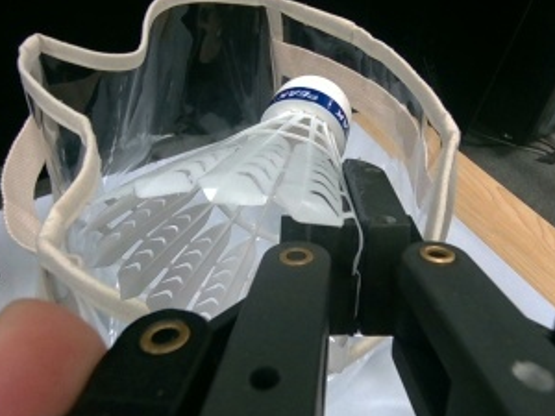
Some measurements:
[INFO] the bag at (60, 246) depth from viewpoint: 5 in
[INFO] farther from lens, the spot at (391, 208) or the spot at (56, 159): The spot at (56, 159)
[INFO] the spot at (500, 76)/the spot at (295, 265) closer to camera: The spot at (295, 265)
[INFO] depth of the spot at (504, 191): 18 in
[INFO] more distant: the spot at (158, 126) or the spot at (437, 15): The spot at (437, 15)
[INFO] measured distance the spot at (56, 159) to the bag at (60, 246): 6 in
